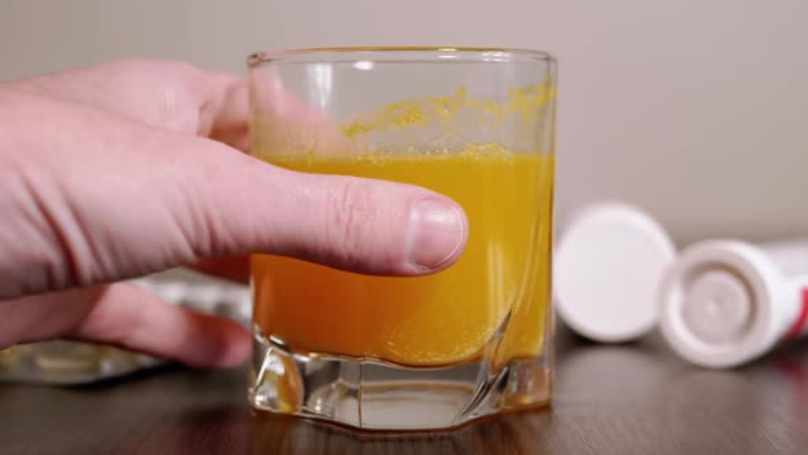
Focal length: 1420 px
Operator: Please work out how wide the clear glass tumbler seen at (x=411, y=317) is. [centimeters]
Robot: Around 6.8 centimetres.
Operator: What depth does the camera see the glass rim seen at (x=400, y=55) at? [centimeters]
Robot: Around 32.2 centimetres.
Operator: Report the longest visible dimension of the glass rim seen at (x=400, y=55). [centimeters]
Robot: Around 6.9 centimetres.
